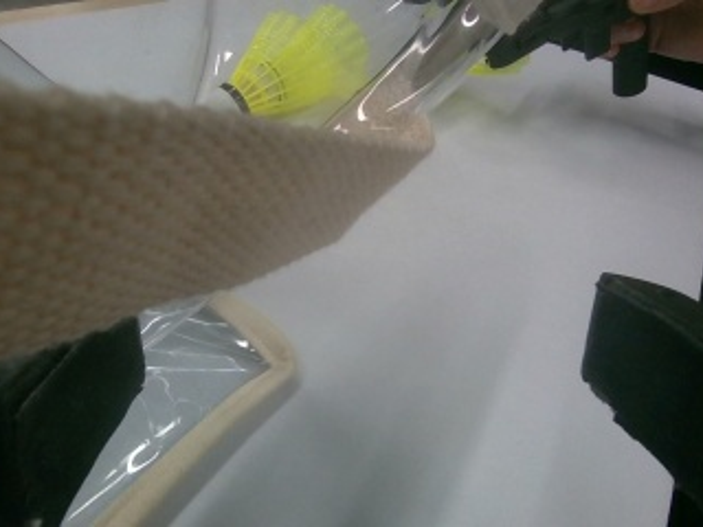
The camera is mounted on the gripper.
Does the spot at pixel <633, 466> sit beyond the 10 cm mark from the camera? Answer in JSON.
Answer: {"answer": true}
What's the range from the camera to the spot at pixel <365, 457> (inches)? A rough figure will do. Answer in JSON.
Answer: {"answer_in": 6}
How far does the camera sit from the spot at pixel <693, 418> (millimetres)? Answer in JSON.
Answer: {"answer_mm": 71}
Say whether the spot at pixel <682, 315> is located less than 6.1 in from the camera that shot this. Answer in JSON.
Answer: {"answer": true}
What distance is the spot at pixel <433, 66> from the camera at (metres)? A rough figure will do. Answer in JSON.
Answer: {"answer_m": 0.10}
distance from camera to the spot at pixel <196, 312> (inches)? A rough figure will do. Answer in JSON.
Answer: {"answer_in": 7}
